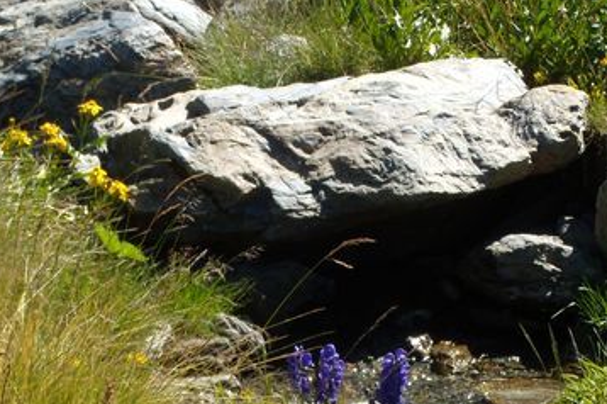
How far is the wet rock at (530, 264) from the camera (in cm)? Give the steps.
Endpoints: (462, 281), (594, 245)
Real size ≈ 22.9 cm
Size in the image = sqrt((594 - 462)^2 + (281 - 245)^2) = 137 px
Focal length ≈ 3710 px
Depth = focal length * real size / size in the image = 3710 * 22.9 / 137 = 620.1 cm
